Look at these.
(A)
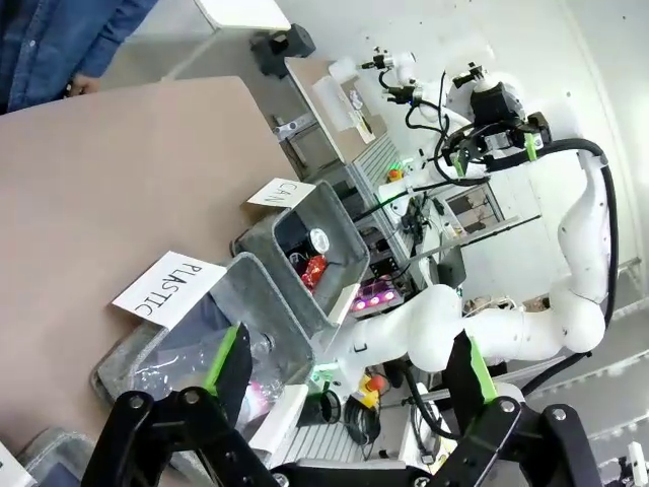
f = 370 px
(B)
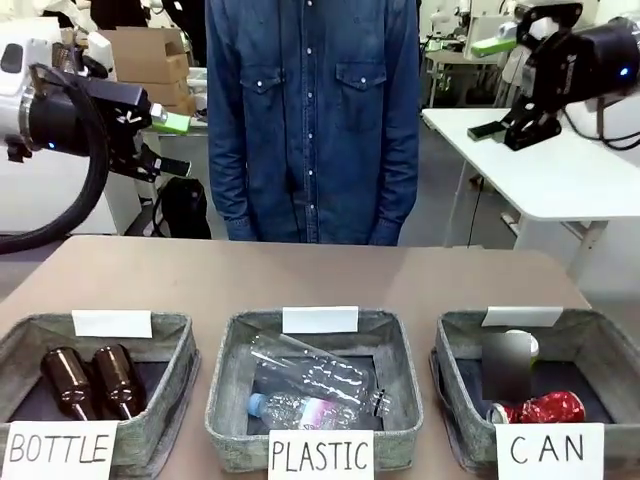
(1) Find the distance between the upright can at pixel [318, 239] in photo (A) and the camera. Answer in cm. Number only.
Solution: 86.4
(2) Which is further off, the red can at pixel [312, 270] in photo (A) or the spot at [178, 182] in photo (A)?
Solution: red can at pixel [312, 270] in photo (A)
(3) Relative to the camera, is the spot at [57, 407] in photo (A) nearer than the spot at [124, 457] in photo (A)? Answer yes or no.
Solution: No.
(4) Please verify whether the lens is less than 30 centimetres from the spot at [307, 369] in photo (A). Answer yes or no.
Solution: No.
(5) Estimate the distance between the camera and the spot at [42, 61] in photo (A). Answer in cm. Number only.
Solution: 37.5
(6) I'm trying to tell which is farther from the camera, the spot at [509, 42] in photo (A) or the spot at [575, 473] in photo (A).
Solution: spot at [509, 42] in photo (A)
